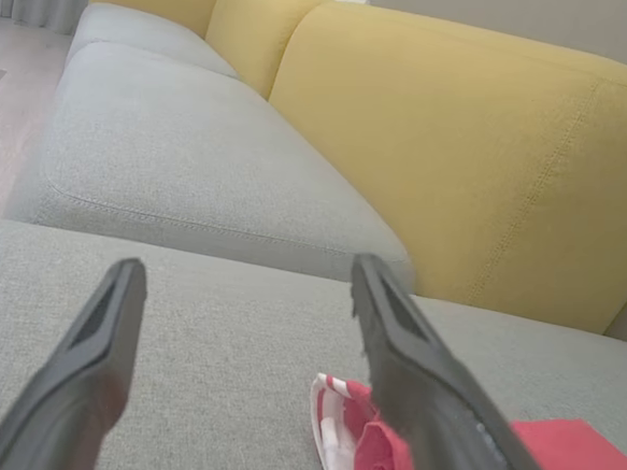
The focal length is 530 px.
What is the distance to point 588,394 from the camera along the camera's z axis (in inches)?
19.19

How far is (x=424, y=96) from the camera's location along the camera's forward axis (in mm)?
942

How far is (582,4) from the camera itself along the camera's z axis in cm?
109.7

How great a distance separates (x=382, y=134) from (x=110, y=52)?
29.50 inches

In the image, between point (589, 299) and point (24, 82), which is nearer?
point (589, 299)

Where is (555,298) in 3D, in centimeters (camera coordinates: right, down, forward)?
(34.3, 9.1, 80.1)

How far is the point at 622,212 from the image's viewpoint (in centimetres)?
76.1

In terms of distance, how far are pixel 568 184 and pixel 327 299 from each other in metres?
0.411

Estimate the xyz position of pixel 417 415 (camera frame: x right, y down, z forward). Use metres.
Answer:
(0.015, 0.026, 0.079)

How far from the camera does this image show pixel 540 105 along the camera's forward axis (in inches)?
29.00

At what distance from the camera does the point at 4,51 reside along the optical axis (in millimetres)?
2333

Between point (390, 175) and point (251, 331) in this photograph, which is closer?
point (251, 331)

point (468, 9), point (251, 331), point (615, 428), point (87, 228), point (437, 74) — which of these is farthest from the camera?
point (468, 9)

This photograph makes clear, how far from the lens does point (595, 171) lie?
71.8cm

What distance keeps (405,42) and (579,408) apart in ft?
2.592

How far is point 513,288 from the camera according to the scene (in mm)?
777

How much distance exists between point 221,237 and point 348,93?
0.666m

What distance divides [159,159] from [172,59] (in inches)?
36.94

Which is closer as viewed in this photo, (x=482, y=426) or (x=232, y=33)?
(x=482, y=426)

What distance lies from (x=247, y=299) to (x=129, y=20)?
1969mm

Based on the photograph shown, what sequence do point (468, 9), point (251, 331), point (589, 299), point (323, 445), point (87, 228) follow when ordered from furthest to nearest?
point (468, 9), point (589, 299), point (87, 228), point (251, 331), point (323, 445)

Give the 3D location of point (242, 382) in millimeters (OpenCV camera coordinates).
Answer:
(-44, 91, 323)

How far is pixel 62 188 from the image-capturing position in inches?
22.71
